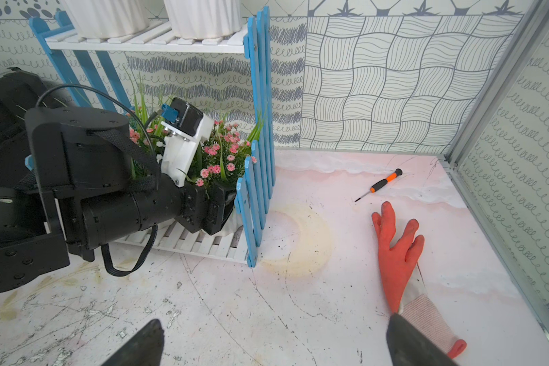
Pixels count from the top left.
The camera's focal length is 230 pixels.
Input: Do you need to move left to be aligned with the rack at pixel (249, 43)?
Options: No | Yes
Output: Yes
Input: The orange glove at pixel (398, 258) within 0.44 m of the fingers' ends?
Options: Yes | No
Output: Yes
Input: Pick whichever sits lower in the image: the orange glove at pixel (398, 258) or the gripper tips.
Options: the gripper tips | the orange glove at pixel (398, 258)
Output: the gripper tips
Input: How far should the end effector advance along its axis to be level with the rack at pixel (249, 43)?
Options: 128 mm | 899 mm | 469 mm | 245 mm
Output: 245 mm
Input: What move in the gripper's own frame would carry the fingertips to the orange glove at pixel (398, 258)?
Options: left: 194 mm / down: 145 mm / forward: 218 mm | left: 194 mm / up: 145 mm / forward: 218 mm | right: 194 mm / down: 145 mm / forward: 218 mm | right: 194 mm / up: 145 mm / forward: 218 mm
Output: right: 194 mm / down: 145 mm / forward: 218 mm
